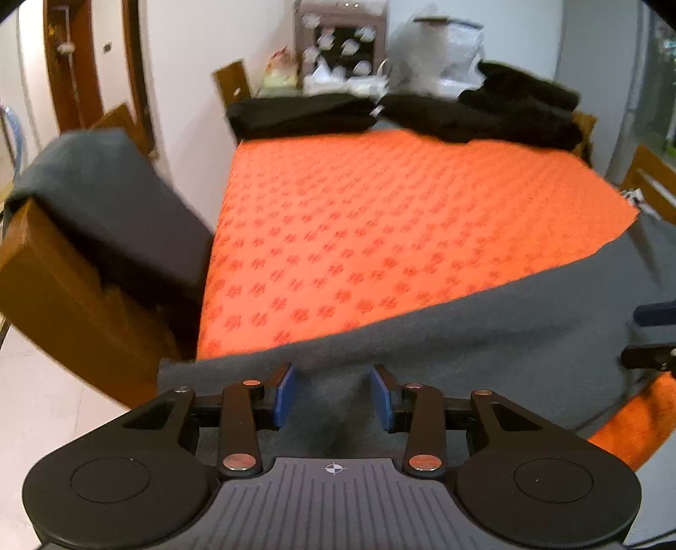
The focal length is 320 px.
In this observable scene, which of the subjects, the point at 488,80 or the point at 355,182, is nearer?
the point at 355,182

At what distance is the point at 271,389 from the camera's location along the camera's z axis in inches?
4.36

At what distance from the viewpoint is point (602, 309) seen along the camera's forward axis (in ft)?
0.677

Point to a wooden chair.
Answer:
(63, 288)

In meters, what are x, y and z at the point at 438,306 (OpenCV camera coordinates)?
(0.067, 0.007, 0.197)

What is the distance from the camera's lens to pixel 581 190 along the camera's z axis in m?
0.449

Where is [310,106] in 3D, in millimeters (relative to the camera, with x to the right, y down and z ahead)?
(-42, -330, 485)

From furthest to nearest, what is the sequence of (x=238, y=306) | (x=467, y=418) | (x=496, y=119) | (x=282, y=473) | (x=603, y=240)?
(x=496, y=119) → (x=603, y=240) → (x=238, y=306) → (x=467, y=418) → (x=282, y=473)

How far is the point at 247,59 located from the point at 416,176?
977mm

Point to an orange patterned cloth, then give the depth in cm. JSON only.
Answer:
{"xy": [380, 220], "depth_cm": 30.8}

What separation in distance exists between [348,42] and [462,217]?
2.780ft

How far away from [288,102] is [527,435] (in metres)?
0.617

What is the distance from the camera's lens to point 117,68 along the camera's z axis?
202.2 cm

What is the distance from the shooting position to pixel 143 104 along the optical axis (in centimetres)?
238.2

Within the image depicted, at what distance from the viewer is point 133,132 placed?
354mm

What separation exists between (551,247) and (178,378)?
1.233 feet

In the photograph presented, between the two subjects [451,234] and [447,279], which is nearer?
[447,279]

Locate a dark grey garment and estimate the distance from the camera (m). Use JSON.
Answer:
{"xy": [486, 322], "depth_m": 0.189}

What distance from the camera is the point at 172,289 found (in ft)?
0.914

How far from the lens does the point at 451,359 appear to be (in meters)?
0.175
